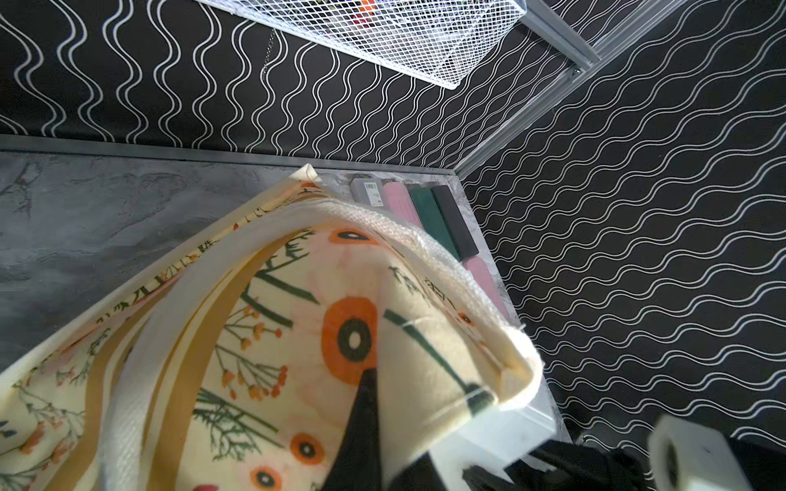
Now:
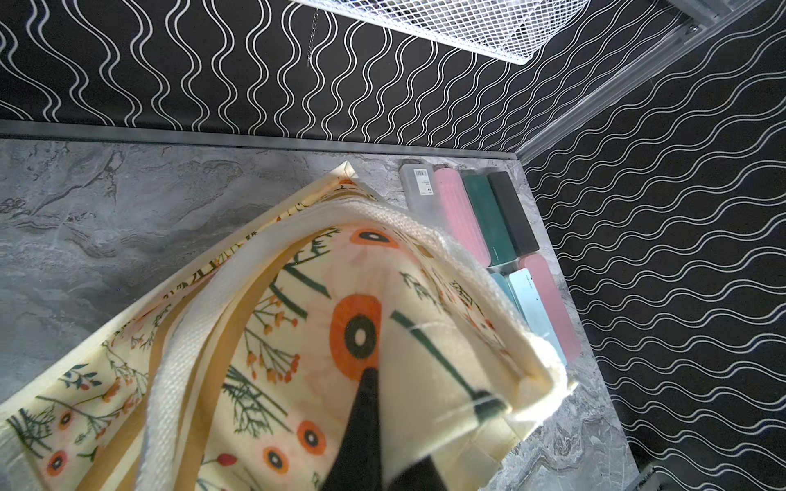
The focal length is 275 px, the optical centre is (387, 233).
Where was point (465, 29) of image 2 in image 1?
[404, 56]
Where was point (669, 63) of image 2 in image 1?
[563, 96]
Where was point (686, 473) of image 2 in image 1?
[607, 436]
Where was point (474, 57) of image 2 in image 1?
[413, 82]
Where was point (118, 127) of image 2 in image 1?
[33, 137]
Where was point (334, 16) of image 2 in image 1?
[285, 37]
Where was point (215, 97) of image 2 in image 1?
[155, 108]
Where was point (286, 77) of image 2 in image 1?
[235, 91]
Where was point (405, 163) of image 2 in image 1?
[356, 177]
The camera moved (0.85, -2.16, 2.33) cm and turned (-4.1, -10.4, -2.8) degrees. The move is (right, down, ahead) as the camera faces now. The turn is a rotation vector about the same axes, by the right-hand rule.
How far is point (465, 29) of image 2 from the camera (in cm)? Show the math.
In image 1: (404, 56)
Lens distortion: small, but non-square pixels can throw off triangulation
Estimated depth ≈ 24.8 cm
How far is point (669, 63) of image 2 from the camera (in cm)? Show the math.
In image 1: (563, 96)
Lens distortion: small, but non-square pixels can throw off triangulation
Estimated depth ≈ 53.9 cm
